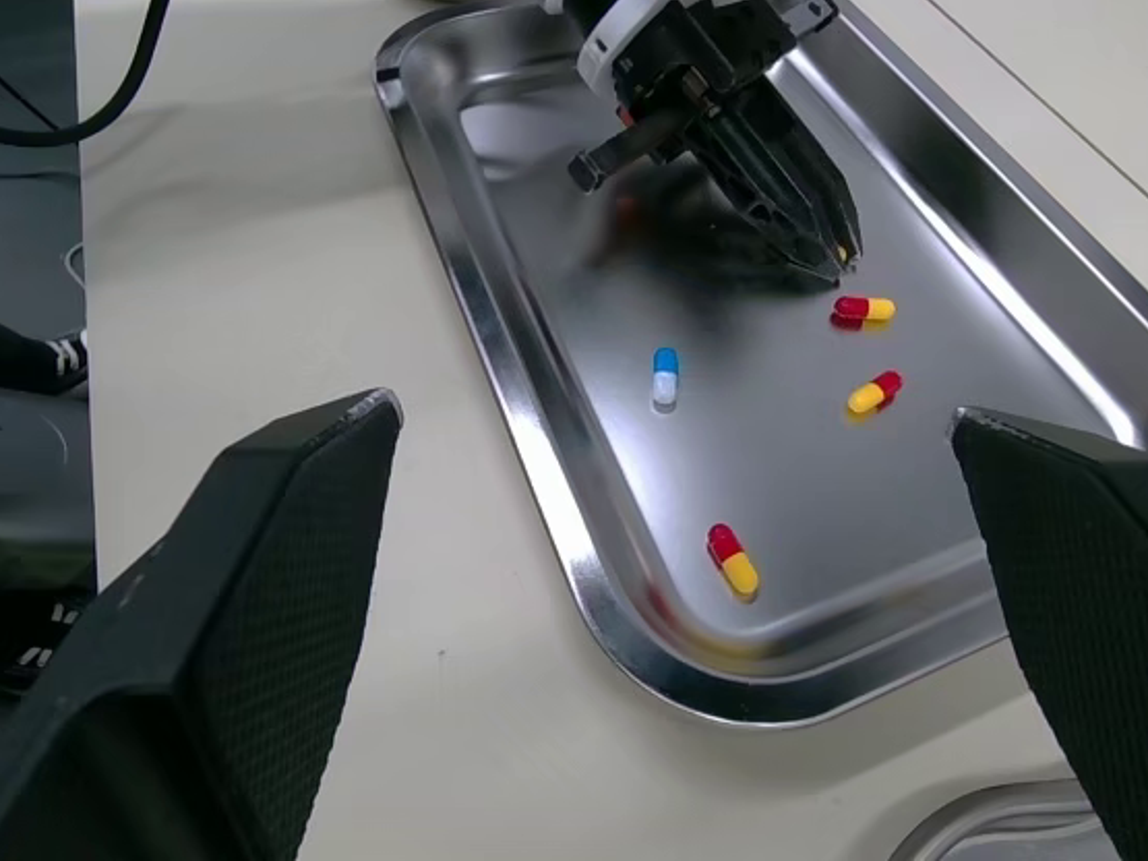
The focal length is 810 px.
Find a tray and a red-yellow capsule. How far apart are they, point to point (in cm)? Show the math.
Tray: at (1022, 321), depth: about 28.4 cm
Red-yellow capsule: at (733, 561), depth: about 23.0 cm
Difference in the image plane: about 13.3 cm
Depth difference = 28.4 - 23.0 = 5.4 cm
Straight-line distance = sqrt(difference in the image plane^2 + depth difference^2) = sqrt(13.3^2 + 5.4^2) = 14.4 cm
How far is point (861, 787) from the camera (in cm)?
20.0
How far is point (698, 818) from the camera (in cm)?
19.7
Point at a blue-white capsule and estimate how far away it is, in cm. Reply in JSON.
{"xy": [665, 363], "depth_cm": 26.9}
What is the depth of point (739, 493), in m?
0.247
